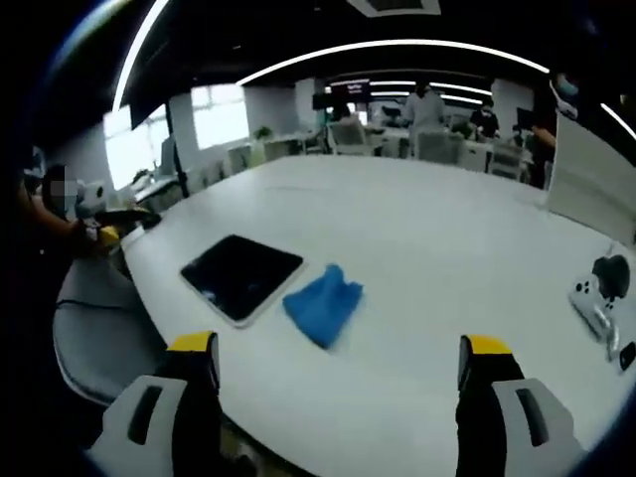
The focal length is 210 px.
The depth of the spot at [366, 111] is 2.9 m.
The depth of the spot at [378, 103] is 5.3 m.
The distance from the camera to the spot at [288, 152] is 4.1 m.
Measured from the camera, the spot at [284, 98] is 5.5 m away.
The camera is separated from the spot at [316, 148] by 4.3 m.
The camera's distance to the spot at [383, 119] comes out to 5.4 m.
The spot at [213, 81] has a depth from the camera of 3.6 m.
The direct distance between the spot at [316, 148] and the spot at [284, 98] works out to 3.0 m.
